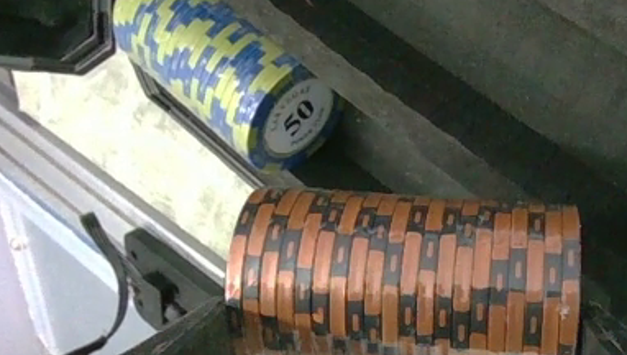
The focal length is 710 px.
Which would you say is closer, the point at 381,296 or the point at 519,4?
the point at 381,296

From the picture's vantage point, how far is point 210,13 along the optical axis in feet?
0.716

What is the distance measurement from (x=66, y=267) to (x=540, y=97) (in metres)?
0.465

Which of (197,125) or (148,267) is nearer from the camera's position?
(197,125)

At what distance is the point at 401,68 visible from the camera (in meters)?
0.191

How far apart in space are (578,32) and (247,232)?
0.291ft

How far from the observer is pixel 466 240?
0.443 ft

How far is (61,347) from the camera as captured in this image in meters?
0.661

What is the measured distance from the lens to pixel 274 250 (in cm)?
14.3

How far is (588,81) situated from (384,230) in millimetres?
66

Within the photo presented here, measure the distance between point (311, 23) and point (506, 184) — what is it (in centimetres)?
7.2

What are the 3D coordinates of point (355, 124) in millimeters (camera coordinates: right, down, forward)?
(14, -17, 230)

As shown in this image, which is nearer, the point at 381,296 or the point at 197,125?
the point at 381,296

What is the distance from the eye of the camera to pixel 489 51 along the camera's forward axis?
0.596 feet

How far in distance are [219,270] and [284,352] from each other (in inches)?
10.27

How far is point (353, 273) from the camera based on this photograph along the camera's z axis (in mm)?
137

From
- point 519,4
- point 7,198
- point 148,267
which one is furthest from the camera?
point 7,198

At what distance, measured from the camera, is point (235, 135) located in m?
0.211

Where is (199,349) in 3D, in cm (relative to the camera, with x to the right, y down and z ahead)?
(-1.8, 2.8, 11.7)

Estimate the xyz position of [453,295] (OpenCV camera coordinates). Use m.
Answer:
(0.026, 0.022, 0.131)

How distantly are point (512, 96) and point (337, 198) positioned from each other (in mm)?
61

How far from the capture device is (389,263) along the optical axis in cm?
13.6

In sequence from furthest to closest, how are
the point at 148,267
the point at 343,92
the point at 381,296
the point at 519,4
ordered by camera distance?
the point at 148,267
the point at 343,92
the point at 519,4
the point at 381,296
